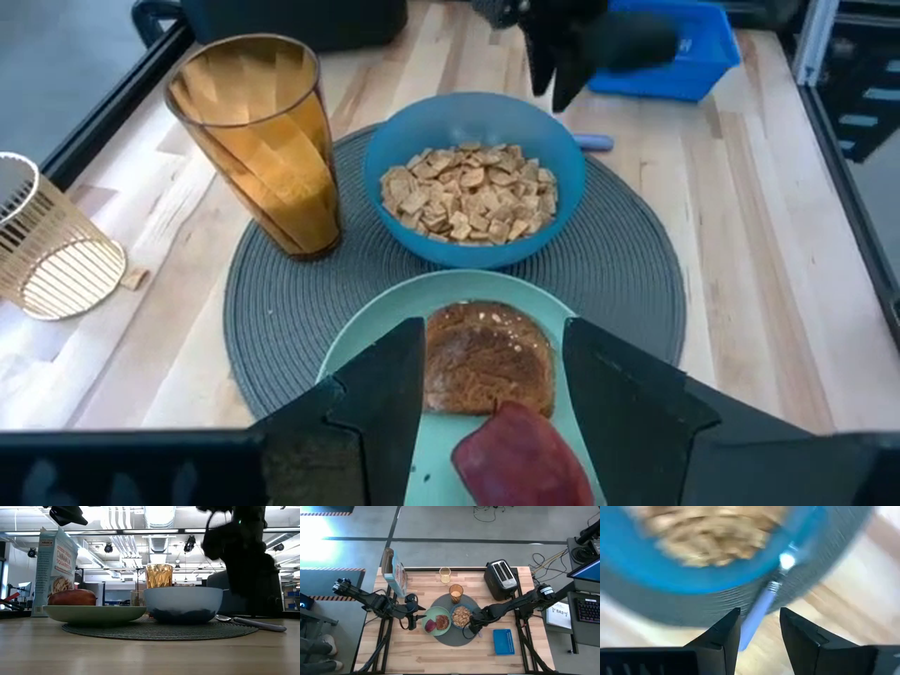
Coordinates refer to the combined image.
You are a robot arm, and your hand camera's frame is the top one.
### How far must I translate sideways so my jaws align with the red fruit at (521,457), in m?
Close to 0.025 m to the right.

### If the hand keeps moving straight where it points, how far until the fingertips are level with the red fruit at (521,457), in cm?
Approximately 9.5 cm.

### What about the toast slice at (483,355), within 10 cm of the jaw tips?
No.

